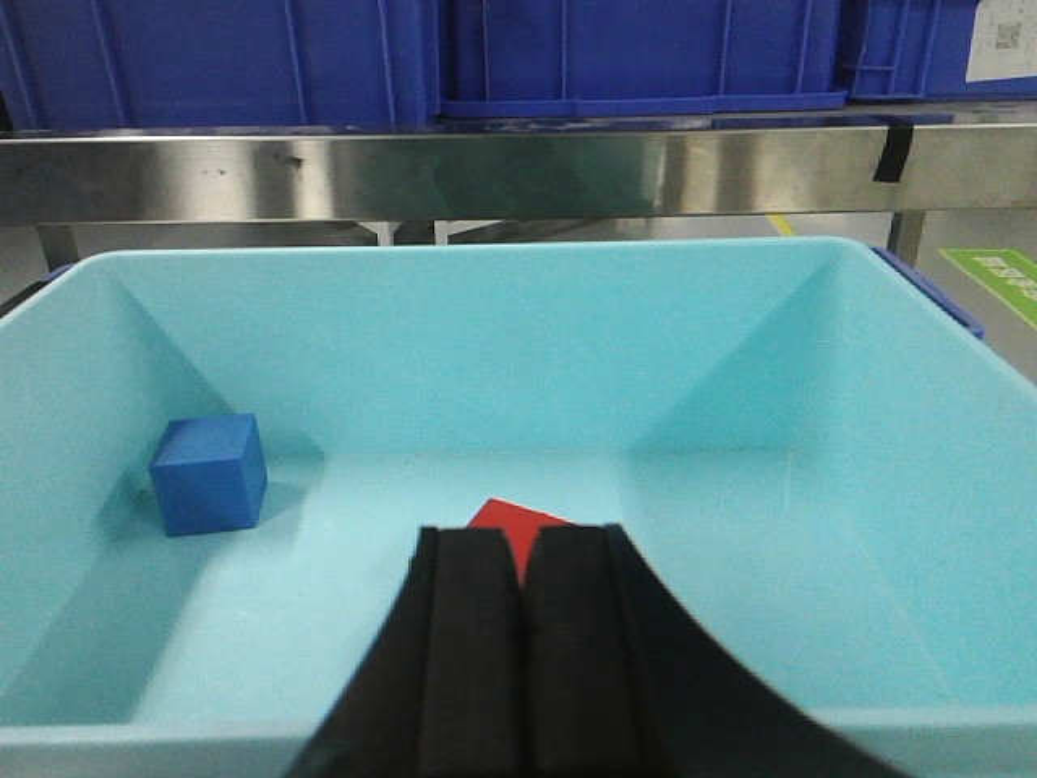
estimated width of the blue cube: 45 mm
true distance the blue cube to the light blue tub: 255 mm
